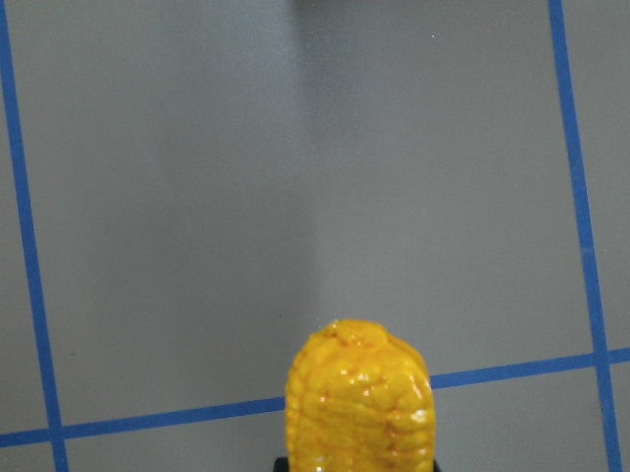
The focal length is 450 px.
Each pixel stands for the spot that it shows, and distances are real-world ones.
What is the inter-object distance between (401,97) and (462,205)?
0.295ft

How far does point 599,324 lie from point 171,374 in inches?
12.49

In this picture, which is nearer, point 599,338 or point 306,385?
point 306,385

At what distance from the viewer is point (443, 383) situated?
0.334m

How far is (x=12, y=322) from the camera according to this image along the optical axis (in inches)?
13.16

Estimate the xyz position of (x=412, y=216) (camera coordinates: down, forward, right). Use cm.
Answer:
(-1.3, 33.2, 7.1)

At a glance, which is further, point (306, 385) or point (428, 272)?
point (428, 272)

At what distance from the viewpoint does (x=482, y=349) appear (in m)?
0.334

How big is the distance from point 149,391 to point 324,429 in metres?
0.241

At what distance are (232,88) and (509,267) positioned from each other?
0.791 feet

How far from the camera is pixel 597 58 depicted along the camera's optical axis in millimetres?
329

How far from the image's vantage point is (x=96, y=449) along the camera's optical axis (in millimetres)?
336

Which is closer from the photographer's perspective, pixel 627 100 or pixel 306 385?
pixel 306 385

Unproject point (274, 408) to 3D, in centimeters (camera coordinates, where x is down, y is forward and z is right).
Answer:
(12.9, 33.6, -3.0)

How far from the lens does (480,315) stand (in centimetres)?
33.3

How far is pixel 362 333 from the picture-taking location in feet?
0.497

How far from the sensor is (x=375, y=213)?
33.2 cm

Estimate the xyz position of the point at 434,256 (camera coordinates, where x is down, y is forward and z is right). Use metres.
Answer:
(0.016, 0.333, 0.087)

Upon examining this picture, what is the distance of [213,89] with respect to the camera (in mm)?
331

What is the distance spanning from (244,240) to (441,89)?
0.593ft

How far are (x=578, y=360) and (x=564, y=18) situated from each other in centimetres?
25.1
